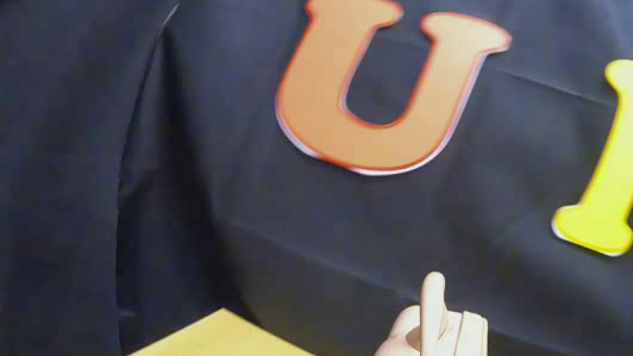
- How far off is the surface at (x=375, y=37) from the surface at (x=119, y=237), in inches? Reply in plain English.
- The straight-line distance between the surface at (x=119, y=237) and the surface at (x=375, y=37) is 22.8 inches.
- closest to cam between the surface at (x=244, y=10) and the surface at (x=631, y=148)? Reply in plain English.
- Between the surface at (x=244, y=10) and the surface at (x=631, y=148), the one closer to the camera is the surface at (x=631, y=148).
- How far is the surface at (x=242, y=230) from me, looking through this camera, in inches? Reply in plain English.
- The picture puts the surface at (x=242, y=230) at a depth of 22.4 inches.
